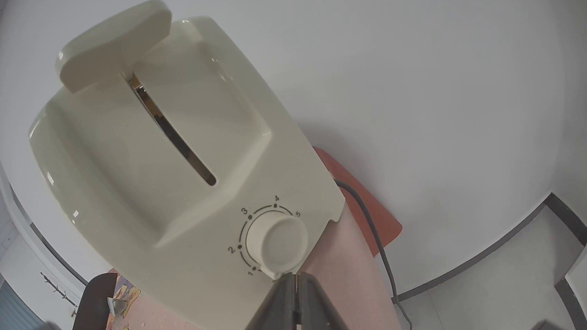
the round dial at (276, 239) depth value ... 8.0 cm.
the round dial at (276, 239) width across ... 2.9 cm.
